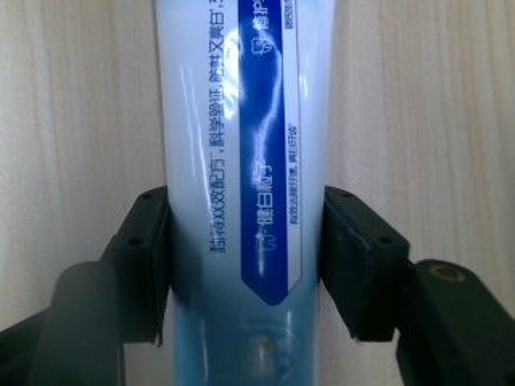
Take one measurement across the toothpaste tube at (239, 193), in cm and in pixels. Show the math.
Actual size ≈ 3.5 cm
Opposite edges: (168, 193), (322, 193)
Size in pixels = 322 - 168 = 154 px
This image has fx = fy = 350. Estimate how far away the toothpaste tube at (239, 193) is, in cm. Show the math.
Distance from the camera = focal length · actual size / size in pixels = 350 · 3.5 / 154 = 8.0 cm
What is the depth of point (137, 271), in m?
0.07
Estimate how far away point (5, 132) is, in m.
0.11
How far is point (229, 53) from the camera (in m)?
0.08
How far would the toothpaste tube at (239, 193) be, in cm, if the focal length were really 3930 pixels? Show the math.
Distance from the camera = focal length · actual size / size in pixels = 3930 · 3.5 / 154 = 89.3 cm
